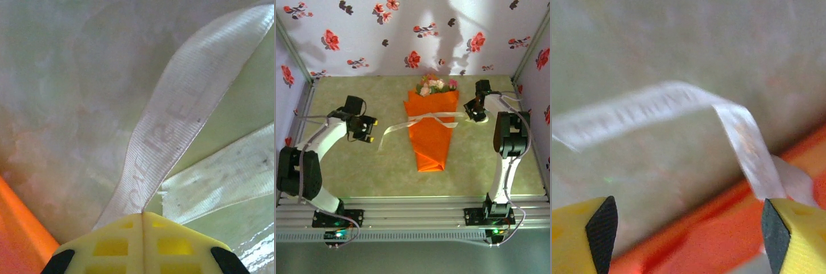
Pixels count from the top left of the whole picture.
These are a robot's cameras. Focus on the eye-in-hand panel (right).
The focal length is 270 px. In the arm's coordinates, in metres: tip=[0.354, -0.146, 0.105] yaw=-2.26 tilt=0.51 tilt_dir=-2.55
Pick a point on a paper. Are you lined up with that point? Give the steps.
Paper: at (740, 234)
Spot straight below the gripper: (618, 79)
Error right in the image ≈ 0.102 m
Error up in the image ≈ -0.223 m
Image right, in the arm's axes = (cos(yaw), sin(yaw)) = (cos(-2.26), sin(-2.26)) = (-0.636, -0.772)
Image up, in the arm's axes = (-sin(yaw), cos(yaw)) = (0.772, -0.636)
Move = error right · image right + error up · image up = 0.102 · (-0.636, -0.772) + (-0.223) · (0.772, -0.636) = (-0.237, 0.063) m
New position = tip + move = (0.354, -0.146) + (-0.237, 0.063) = (0.117, -0.083) m
Length of the move = √((-0.237)² + 0.063²) = 0.245 m
Lined up (within 0.02 m)? 0.245 ≥ 0.02, so no
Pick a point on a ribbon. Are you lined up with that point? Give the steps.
Ribbon: at (673, 102)
Spot straight below the gripper: (618, 79)
Error right in the image ≈ 0.036 m
Error up in the image ≈ -0.028 m
Image right, in the arm's axes = (cos(yaw), sin(yaw)) = (cos(-2.26), sin(-2.26)) = (-0.636, -0.772)
Image up, in the arm's axes = (-sin(yaw), cos(yaw)) = (0.772, -0.636)
Move = error right · image right + error up · image up = 0.036 · (-0.636, -0.772) + (-0.028) · (0.772, -0.636) = (-0.045, -0.010) m
New position = tip + move = (0.354, -0.146) + (-0.045, -0.010) = (0.309, -0.156) m
Length of the move = √((-0.045)² + (-0.010)²) = 0.046 m
Lined up (within 0.02 m)? 0.046 ≥ 0.02, so no
